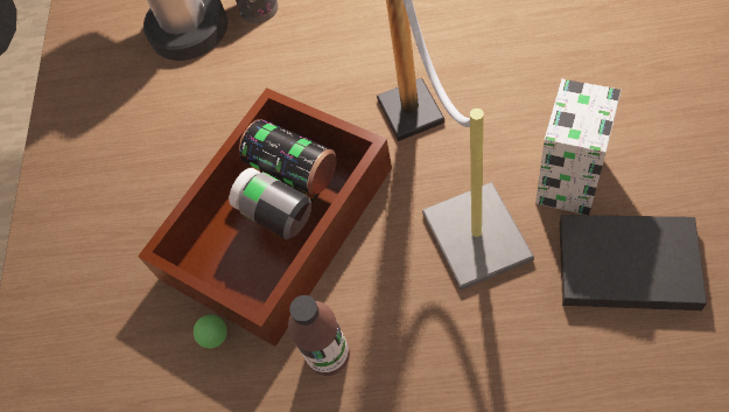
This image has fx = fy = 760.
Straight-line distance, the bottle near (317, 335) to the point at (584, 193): 0.383 m.
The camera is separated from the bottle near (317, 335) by 0.838 m.
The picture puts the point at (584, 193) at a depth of 0.958 m.
